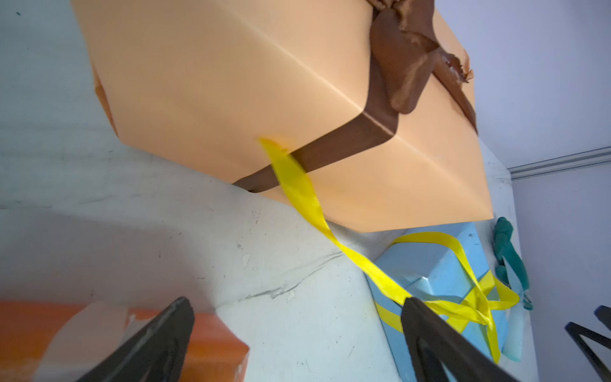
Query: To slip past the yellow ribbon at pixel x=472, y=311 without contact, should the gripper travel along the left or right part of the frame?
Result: Left.
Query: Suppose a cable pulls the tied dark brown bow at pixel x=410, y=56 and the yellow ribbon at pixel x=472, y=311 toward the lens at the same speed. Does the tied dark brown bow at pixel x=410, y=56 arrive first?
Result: Yes.
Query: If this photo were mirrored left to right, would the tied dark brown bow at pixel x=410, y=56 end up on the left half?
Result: Yes.
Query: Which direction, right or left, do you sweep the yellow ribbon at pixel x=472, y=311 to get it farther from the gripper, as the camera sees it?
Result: Right.
